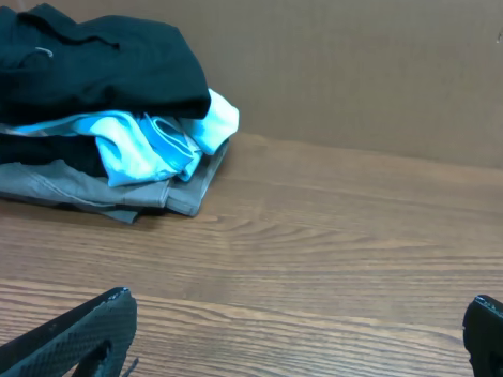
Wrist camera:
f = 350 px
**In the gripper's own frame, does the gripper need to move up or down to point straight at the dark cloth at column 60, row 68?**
For pointing at the dark cloth at column 60, row 68, the required vertical shift in the gripper's own frame is up.

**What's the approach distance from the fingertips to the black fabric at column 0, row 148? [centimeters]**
About 24.6 centimeters.

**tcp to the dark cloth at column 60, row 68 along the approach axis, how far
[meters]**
About 0.259 meters along the axis.

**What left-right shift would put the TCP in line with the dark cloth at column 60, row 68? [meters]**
It's 0.223 meters to the left.

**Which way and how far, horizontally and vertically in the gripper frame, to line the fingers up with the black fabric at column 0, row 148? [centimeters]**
The gripper should go 29.5 centimeters to the left and 4.3 centimeters down.

